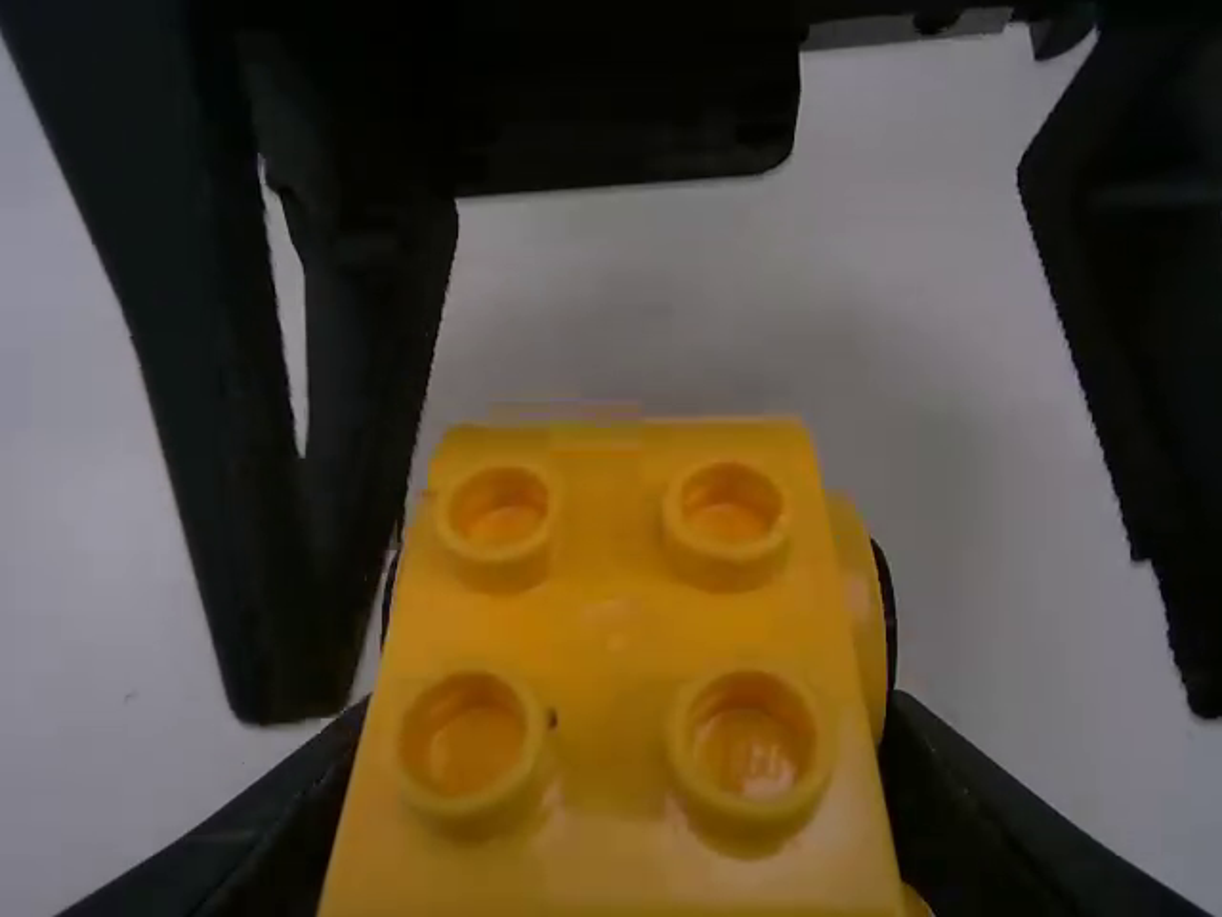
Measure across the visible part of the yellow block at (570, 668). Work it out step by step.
Real span ≈ 4.2 cm
Opposite edges: (380, 670), (885, 667)
Apparent span = √((885 - 380)² + (670 - 667)²) = 505 px
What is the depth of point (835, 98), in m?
0.231
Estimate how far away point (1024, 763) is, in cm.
10.1
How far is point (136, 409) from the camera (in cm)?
15.0
